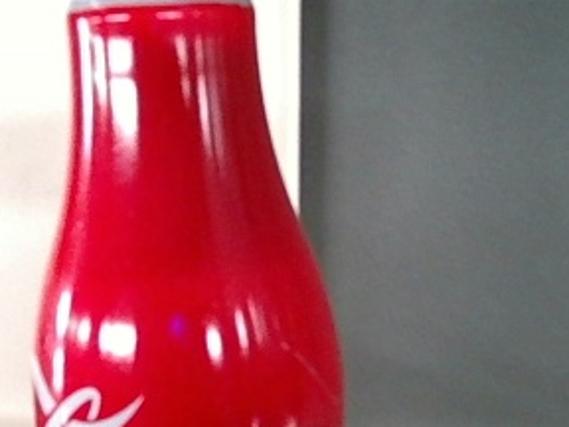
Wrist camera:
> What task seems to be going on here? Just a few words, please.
Possibly approaching or inspecting a bottle
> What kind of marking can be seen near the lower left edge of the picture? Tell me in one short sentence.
There is part of a white, curly script-like design on a red surface.
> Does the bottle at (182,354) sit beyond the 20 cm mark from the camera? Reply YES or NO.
NO
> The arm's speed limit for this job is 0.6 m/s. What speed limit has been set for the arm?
0.6 m/s
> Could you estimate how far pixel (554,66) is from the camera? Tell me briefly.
Pixel (554,66) appears at a camera distance of 25.0 cm.
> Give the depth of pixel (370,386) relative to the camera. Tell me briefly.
Pixel (370,386) sits 28.4 cm from the camera.
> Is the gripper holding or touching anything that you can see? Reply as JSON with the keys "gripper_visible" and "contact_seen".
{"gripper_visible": false, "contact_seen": false}
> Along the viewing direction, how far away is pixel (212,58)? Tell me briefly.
Pixel (212,58) is at a depth of 10.5 cm.
